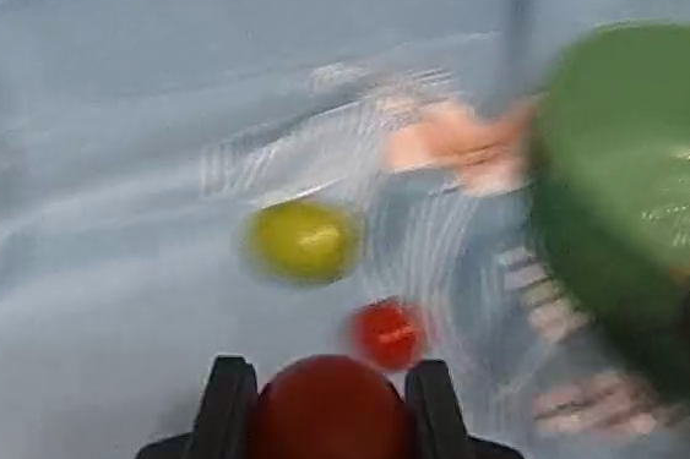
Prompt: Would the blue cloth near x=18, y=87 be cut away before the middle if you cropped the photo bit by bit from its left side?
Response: yes

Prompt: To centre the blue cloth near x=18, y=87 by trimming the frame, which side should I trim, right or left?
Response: right

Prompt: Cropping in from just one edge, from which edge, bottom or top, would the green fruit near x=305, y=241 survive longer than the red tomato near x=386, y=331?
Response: bottom

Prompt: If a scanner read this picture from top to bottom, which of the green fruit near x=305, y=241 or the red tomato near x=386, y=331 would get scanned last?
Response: the red tomato

